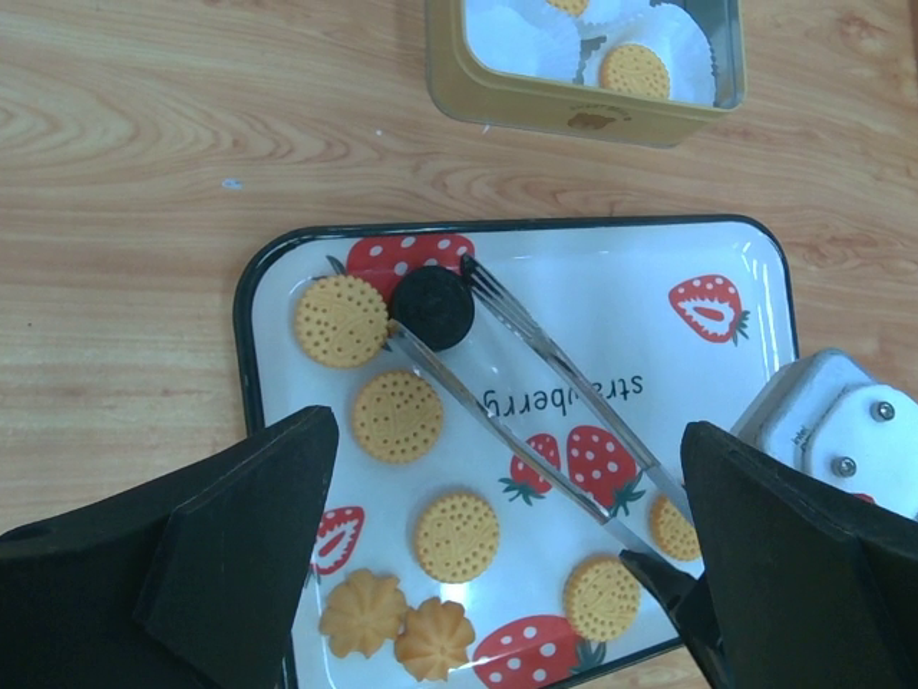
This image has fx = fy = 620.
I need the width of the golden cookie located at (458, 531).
0.046 m
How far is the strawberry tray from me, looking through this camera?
0.401 m
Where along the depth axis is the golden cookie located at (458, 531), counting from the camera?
0.332 m
